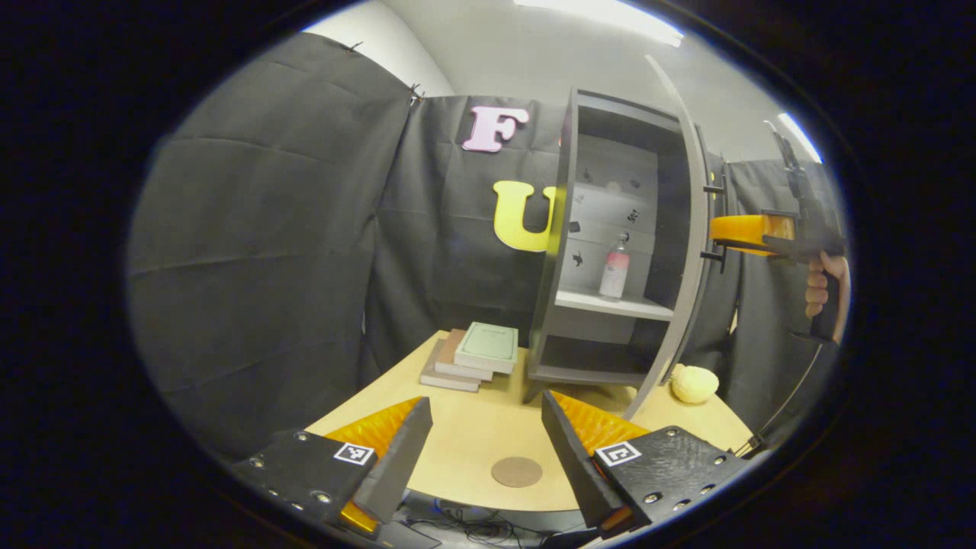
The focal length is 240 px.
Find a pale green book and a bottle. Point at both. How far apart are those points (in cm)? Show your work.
Pale green book: at (486, 351), depth ~ 72.1 cm
Bottle: at (618, 258), depth ~ 58.5 cm
Difference across the image ~ 47.9 cm
Depth difference = 72.1 - 58.5 = 13.6 cm
Distance = sqrt(difference across the image**2 + depth difference**2) = sqrt(47.9**2 + 13.6**2) = 49.8 cm
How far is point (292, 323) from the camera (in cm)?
67.5
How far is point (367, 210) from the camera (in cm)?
100.4
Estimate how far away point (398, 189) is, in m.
1.08
